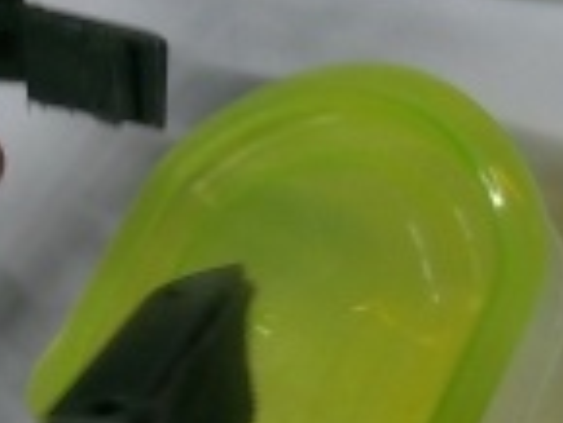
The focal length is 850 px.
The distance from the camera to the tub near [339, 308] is 0.14 meters.
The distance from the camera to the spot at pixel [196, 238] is 0.17 meters.
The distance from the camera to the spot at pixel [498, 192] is 0.13 meters.
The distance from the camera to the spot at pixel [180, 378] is 0.08 meters.
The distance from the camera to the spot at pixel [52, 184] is 0.35 meters.
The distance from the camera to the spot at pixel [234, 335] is 0.10 meters.
